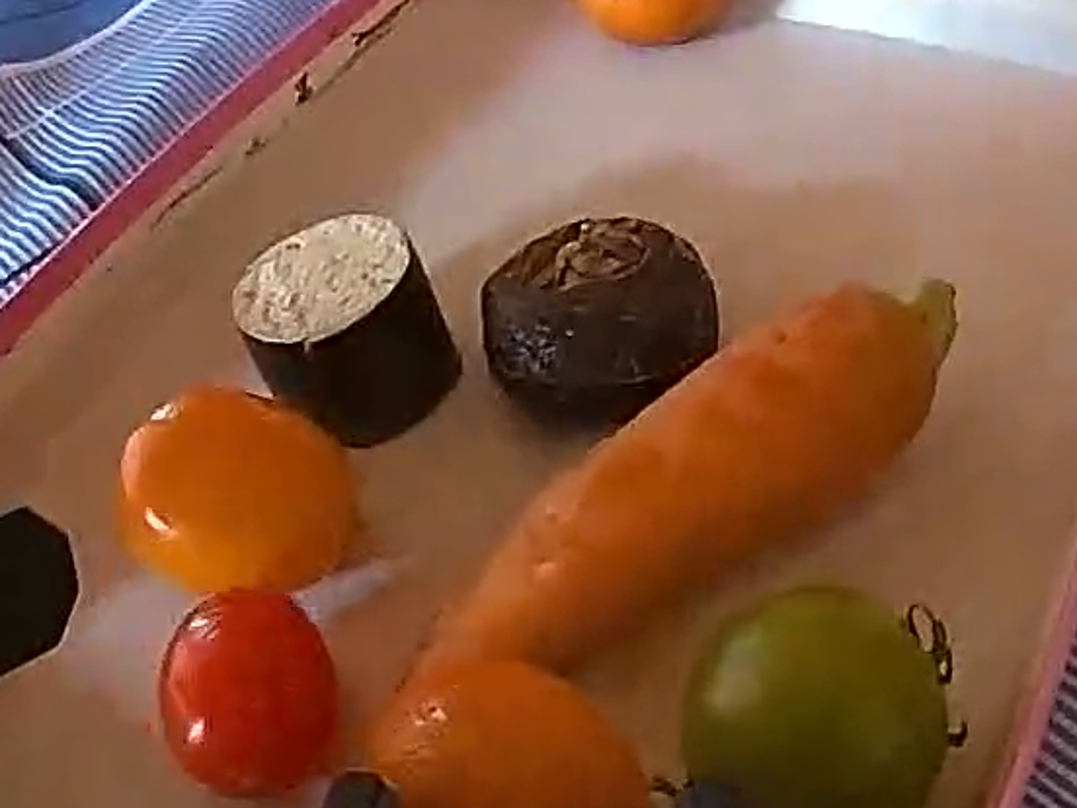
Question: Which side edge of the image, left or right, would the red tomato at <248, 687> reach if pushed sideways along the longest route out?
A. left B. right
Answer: B

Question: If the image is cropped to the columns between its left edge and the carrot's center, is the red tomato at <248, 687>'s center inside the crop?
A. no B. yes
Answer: B

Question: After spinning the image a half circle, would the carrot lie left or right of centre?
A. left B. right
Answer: A

